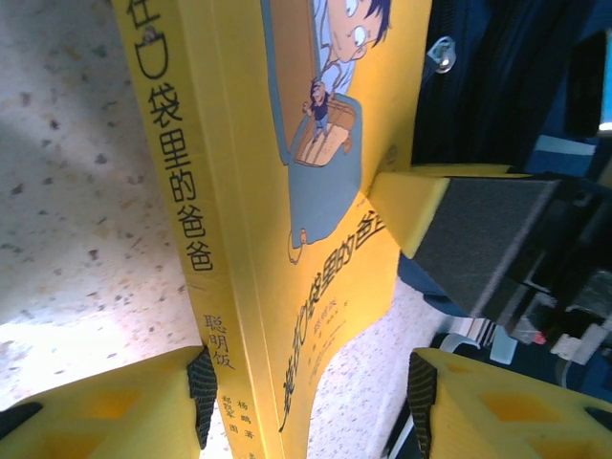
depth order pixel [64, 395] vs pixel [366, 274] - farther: pixel [366, 274]
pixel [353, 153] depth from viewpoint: 14 cm
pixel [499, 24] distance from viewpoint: 17 cm
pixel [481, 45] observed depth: 18 cm
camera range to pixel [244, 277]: 8 cm
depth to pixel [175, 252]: 12 cm
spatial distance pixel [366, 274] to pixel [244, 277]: 12 cm
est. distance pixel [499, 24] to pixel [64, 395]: 22 cm
